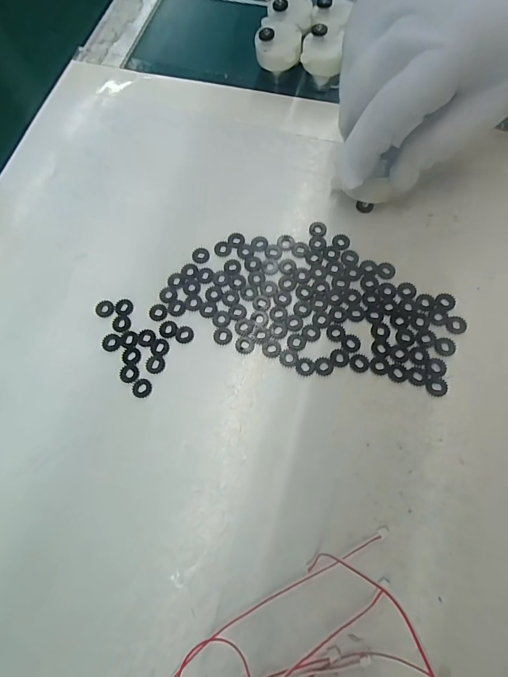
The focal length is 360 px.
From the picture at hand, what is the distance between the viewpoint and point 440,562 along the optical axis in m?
0.17

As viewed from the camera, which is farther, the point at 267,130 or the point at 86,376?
the point at 267,130

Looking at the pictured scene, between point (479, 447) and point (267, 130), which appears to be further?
point (267, 130)

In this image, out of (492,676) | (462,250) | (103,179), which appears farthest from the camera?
(103,179)

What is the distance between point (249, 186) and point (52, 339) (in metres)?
0.16

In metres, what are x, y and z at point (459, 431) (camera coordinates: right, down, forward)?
(0.105, 0.047, 0.185)

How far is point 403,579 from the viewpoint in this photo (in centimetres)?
16.6

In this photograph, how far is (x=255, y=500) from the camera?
18.1 centimetres

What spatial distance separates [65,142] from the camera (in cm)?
26.1

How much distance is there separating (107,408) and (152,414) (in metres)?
0.03

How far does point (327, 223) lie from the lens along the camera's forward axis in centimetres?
23.0

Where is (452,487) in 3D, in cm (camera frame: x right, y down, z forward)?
(9.6, 7.3, 17.7)

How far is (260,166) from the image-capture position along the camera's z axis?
250 mm

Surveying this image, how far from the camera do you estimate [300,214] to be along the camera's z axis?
23.4 centimetres

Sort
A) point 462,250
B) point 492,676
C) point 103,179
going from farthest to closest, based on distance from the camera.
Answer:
point 103,179 → point 462,250 → point 492,676

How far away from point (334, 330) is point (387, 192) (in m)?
0.09

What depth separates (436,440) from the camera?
185 millimetres

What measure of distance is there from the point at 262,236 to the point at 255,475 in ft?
0.46

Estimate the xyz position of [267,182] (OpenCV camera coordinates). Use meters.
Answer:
(0.009, -0.106, 0.246)

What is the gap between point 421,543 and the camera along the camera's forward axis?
170 mm

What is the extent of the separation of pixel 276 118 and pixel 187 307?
0.515 feet
